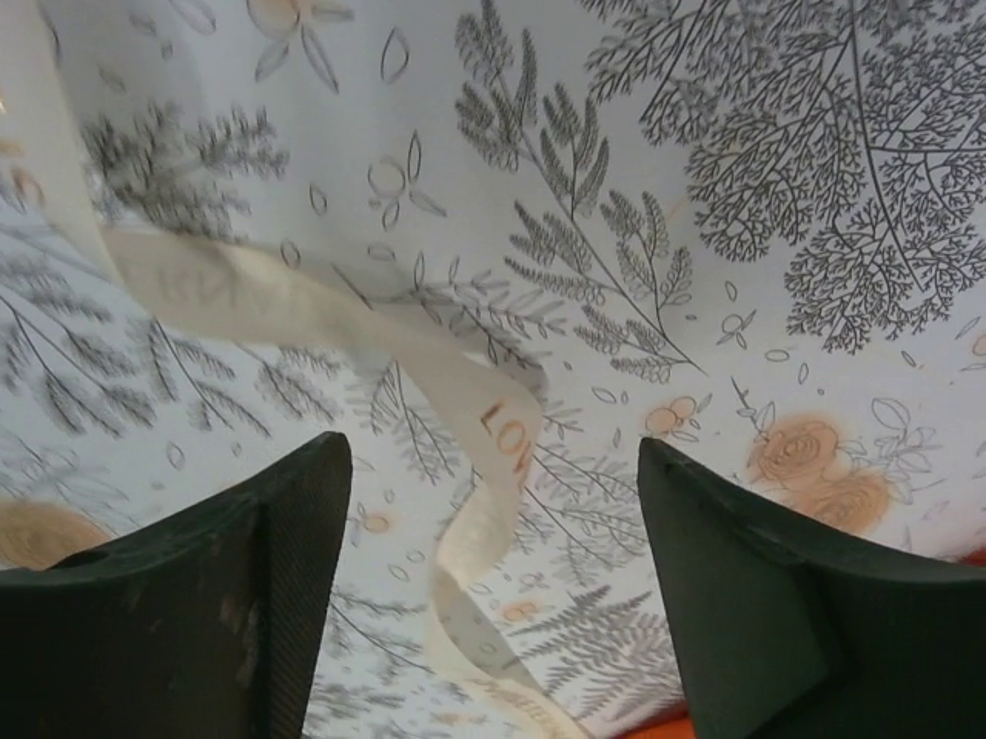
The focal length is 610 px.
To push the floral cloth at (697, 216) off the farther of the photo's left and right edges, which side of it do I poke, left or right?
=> right
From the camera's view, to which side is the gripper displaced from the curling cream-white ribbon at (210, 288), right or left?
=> right
